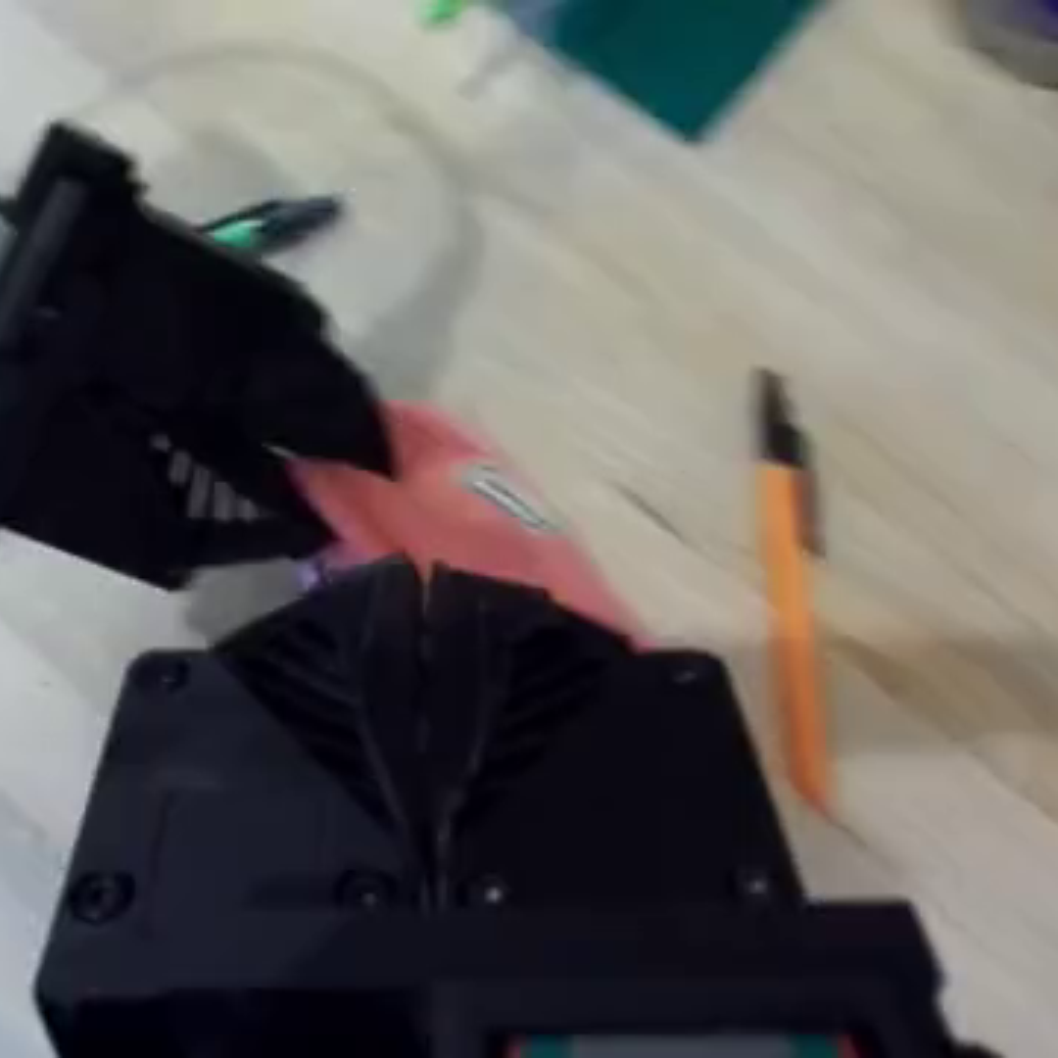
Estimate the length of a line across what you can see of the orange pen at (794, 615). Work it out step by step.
True size ≈ 14.1 cm
Endpoints: (780, 376), (805, 798)
Apparent size = √((805 - 780)² + (798 - 376)²) = 423 px
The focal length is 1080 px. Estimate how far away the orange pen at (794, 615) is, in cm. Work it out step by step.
Depth = focal length · true size / apparent size = 1080 · 14.1 / 423 = 36.0 cm
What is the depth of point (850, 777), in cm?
35.3
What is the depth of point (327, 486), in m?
0.302
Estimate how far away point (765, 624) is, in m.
0.362
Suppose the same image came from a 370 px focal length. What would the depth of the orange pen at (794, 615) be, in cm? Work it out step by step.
Depth = focal length · true size / apparent size = 370 · 14.1 / 423 = 12.3 cm
